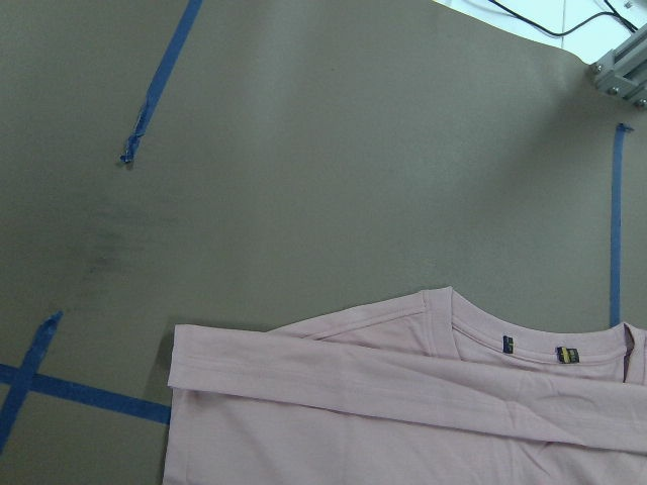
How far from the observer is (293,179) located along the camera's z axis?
35.3 cm

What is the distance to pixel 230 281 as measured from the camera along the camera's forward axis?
319mm

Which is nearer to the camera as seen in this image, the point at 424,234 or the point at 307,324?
the point at 307,324

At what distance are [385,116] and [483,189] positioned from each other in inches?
4.00

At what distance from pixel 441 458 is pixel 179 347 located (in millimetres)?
188

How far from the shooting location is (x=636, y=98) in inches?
17.84

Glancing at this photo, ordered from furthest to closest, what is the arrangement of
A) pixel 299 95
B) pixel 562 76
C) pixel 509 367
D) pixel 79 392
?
pixel 562 76
pixel 299 95
pixel 509 367
pixel 79 392

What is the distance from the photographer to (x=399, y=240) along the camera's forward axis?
35.9 cm

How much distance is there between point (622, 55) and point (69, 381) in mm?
520

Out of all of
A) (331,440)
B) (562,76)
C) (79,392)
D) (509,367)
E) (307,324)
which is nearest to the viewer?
(79,392)

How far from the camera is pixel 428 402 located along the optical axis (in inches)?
12.75

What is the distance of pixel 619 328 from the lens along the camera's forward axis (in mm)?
381

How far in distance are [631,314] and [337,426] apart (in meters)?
0.267

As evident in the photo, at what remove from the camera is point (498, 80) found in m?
0.432

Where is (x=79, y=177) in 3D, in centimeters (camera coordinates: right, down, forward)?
(-16.4, -4.6, 31.5)

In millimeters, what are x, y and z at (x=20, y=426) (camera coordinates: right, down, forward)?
(-172, 103, 265)

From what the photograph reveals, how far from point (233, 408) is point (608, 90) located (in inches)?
17.58

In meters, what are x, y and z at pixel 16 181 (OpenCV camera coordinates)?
(-0.200, -0.042, 0.305)

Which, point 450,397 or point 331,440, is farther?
point 450,397

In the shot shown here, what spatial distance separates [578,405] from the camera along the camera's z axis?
35.1cm

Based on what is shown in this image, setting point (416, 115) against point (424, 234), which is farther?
point (416, 115)

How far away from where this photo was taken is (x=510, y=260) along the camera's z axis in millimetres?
377

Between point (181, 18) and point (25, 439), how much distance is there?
1.028ft
